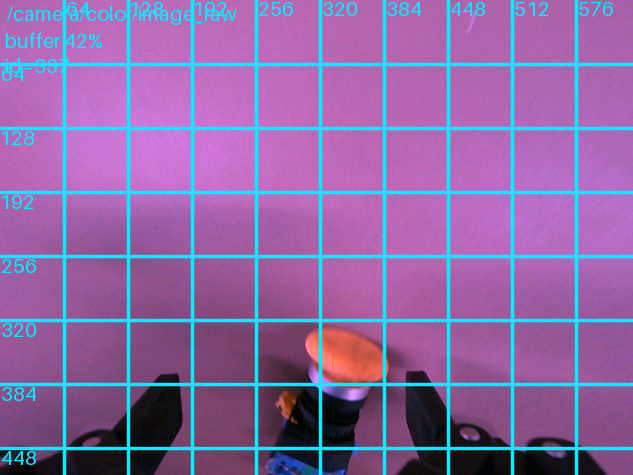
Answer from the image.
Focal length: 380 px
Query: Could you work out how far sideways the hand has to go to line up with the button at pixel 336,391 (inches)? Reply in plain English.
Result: About 0.7 inches right.
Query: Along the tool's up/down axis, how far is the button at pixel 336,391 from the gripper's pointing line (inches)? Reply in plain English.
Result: Jog 0.3 inches down.
